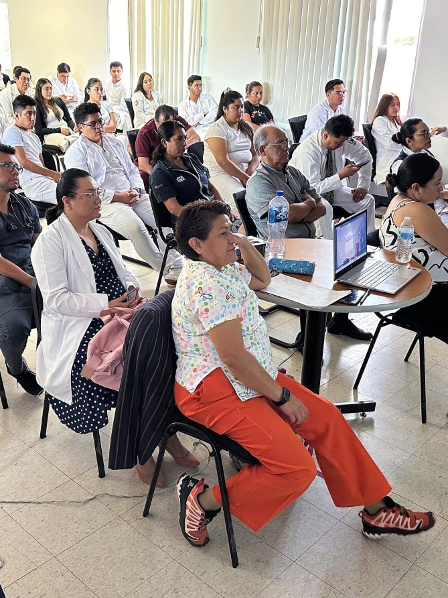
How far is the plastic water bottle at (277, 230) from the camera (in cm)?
287.7
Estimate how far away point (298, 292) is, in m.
2.27
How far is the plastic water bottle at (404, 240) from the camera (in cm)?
260.0
